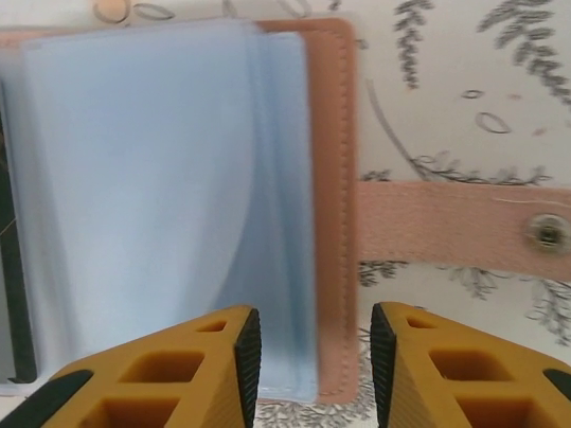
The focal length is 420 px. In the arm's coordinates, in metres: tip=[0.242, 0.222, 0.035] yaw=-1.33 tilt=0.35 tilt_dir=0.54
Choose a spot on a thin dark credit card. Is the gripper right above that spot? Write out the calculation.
Thin dark credit card: at (2, 335)
Where the gripper would land: (323, 293)
Error right in the picture ≈ -0.090 m
Error up in the picture ≈ -0.014 m
Picture right, in the arm's axes = (cos(yaw), sin(yaw)) = (cos(-1.33), sin(-1.33)) = (0.238, -0.971)
Picture up, in the arm's axes = (-sin(yaw), cos(yaw)) = (0.971, 0.238)
Move = error right * picture right + error up * picture up = -0.090 * (0.238, -0.971) + (-0.014) * (0.971, 0.238) = (-0.035, 0.084) m
New position = tip + move = (0.242, 0.222) + (-0.035, 0.084) = (0.207, 0.306) m
Distance to move = sqrt((-0.035)^2 + 0.084^2) = 0.091 m
Lined up (within 0.02 m)? 0.091 >= 0.02, so no
